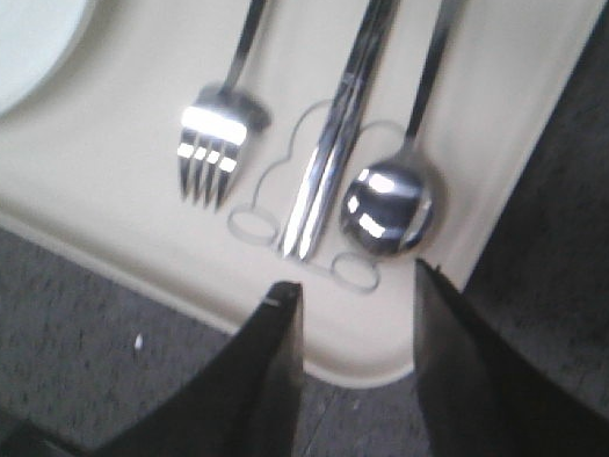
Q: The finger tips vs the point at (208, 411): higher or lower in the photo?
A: higher
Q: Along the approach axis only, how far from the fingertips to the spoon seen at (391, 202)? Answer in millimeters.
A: 106 mm
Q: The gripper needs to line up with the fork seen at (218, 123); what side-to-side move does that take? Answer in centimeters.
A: left: 5.7 cm
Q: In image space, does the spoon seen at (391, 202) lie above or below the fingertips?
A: above
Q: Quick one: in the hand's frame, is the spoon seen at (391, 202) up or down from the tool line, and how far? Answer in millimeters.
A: down: 21 mm
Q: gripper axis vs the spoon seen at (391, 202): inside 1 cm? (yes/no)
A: no
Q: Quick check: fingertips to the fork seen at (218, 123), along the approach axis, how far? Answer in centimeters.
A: 12.4 cm
